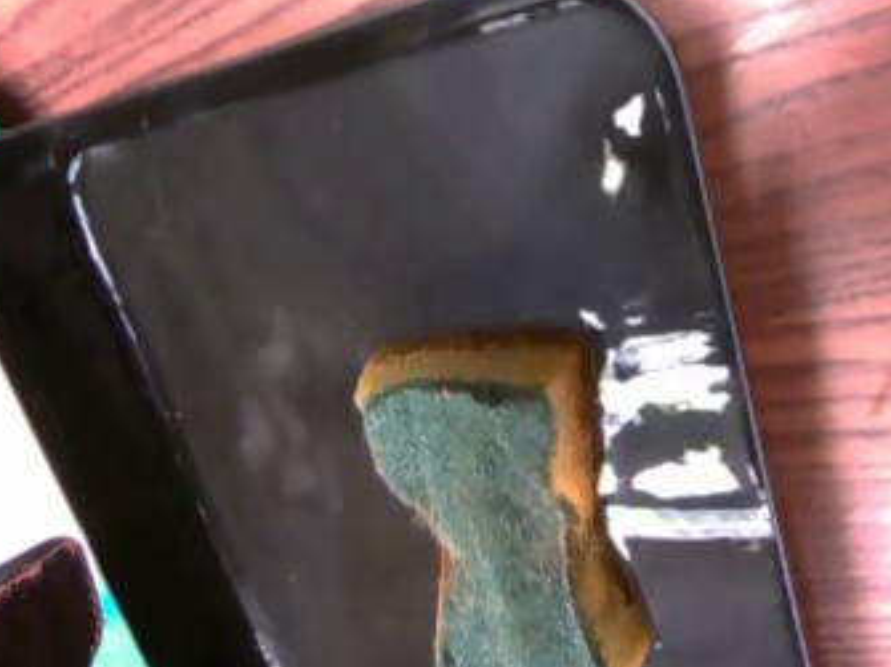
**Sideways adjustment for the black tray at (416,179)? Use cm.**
left 2.2 cm

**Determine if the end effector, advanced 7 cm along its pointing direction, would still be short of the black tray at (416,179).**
yes

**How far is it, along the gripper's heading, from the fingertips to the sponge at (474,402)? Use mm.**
about 91 mm

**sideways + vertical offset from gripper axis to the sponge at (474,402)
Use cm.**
left 0.7 cm, down 3.5 cm

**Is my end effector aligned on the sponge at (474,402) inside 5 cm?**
yes

